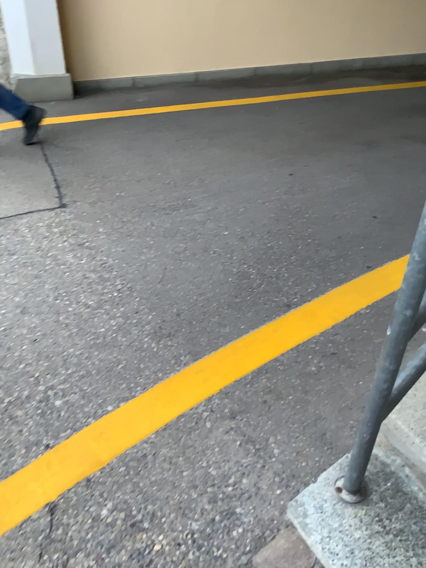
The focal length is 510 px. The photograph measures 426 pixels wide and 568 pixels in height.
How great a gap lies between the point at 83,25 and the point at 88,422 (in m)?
4.06

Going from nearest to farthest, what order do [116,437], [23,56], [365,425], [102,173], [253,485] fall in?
1. [365,425]
2. [253,485]
3. [116,437]
4. [102,173]
5. [23,56]

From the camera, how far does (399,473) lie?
4.38 ft

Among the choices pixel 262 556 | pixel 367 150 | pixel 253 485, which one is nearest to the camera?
pixel 262 556

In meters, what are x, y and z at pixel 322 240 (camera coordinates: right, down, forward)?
(0.54, -0.21, 2.51)

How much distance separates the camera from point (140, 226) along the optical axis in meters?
2.62

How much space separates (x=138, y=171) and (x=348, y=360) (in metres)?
1.96

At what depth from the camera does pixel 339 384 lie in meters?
1.72

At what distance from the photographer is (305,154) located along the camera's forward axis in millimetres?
3481

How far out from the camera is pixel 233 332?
1.95 meters

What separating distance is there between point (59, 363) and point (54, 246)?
2.73 ft

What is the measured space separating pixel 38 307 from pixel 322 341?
45.3 inches

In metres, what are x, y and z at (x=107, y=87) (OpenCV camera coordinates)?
(-1.00, -1.85, 4.73)

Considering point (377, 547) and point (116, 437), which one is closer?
point (377, 547)

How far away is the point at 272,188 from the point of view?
302cm

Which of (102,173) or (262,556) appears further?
(102,173)

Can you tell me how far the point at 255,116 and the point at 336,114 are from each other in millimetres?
707

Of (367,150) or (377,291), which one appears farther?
(367,150)

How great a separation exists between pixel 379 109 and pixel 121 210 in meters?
2.82

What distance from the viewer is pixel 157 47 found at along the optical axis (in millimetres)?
4791

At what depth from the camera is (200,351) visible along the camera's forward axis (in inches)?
73.3

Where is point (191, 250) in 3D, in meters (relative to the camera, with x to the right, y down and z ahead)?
(-0.11, -0.16, 2.43)

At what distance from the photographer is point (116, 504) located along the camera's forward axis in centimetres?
138
